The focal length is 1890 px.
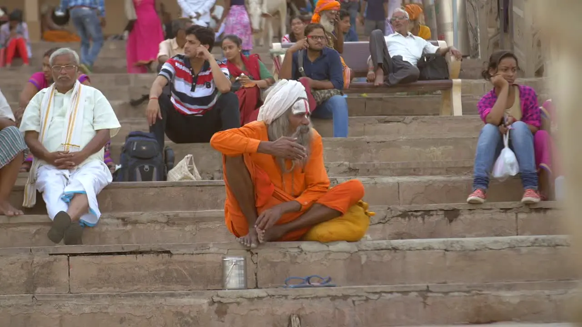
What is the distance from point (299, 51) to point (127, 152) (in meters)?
3.68

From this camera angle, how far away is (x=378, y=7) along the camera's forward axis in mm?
25828

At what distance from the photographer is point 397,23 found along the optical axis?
20.0m

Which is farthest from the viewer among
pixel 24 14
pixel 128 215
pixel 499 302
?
pixel 24 14

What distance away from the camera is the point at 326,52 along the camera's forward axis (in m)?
17.2

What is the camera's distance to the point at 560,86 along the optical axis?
12.9ft

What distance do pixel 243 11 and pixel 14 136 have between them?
1013 centimetres

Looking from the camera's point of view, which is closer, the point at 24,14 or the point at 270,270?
the point at 270,270

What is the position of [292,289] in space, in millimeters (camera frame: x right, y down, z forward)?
(6, 661, 9836)

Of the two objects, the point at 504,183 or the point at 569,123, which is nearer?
the point at 569,123

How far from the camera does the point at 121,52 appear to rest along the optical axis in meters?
27.2

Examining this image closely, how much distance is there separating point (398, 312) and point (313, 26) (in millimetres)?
7620

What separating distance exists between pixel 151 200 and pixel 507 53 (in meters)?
2.93

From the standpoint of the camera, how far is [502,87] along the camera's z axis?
541 inches

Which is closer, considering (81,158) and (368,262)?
(368,262)

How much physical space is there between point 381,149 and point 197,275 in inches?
195

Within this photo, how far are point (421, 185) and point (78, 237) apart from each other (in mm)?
2692

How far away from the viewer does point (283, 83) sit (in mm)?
11312

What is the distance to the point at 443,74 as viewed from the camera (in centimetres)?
1986

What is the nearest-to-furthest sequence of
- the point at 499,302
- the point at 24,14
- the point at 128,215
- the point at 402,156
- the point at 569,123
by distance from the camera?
the point at 569,123
the point at 499,302
the point at 128,215
the point at 402,156
the point at 24,14

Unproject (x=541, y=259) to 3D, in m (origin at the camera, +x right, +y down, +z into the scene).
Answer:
(1.43, 0.55, 10.76)

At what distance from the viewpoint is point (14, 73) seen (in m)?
22.6

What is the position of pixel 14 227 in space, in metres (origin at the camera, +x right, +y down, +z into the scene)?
(-1.77, 0.41, 12.11)
